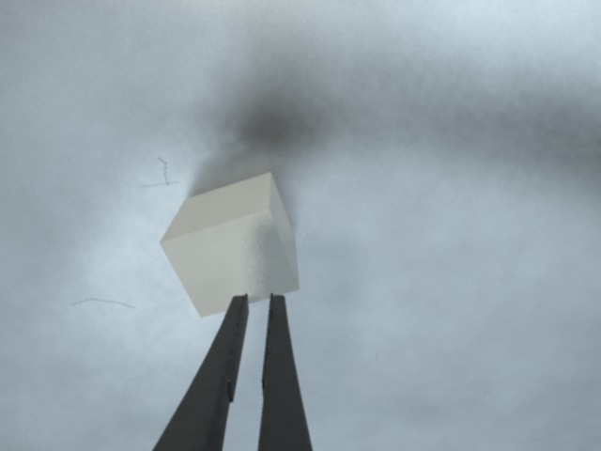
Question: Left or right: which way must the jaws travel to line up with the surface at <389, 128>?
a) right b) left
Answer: a

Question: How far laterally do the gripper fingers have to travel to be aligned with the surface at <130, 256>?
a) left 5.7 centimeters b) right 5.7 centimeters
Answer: a

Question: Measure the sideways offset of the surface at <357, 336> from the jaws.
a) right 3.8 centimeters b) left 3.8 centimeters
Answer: a

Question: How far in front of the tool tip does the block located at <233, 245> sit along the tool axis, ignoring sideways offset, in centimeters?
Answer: 1.9 centimeters

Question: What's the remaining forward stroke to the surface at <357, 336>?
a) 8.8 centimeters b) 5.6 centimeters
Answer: b

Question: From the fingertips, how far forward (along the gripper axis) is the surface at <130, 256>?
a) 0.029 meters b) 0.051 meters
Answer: b

